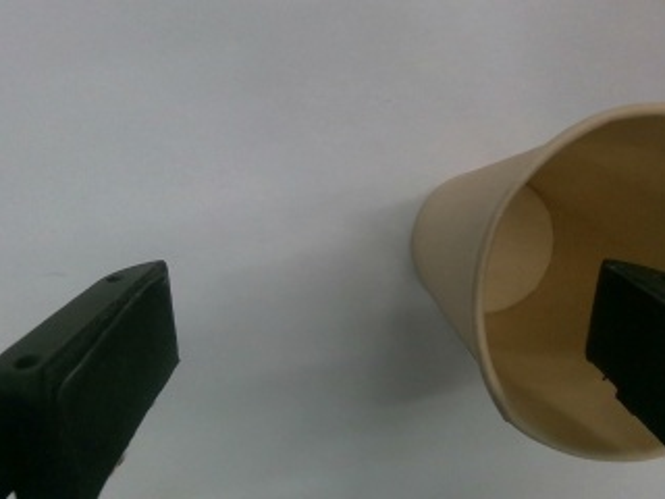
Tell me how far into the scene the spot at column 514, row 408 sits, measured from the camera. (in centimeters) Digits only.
9.3

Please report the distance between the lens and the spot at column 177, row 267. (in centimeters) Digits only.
16.2

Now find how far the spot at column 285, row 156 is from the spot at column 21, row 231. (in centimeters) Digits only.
9.4

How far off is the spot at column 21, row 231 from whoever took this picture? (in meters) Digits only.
0.155

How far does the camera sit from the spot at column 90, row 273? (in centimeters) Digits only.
15.9

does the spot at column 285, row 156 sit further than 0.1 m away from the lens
Yes

